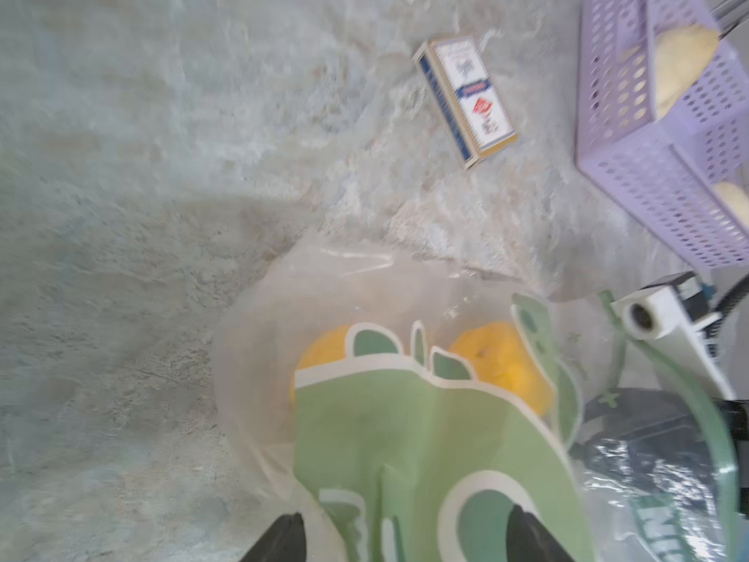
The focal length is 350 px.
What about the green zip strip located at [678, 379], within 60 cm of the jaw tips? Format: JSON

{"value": true}

